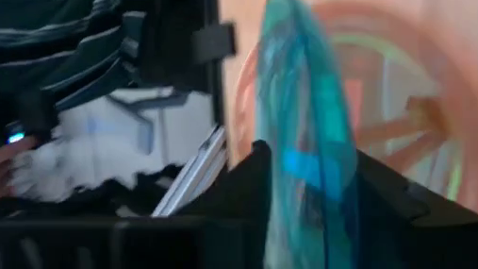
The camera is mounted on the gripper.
Find a blurred pink plate. Give the pixel, then the depth in inches. Format: JSON
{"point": [474, 119], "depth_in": 5}
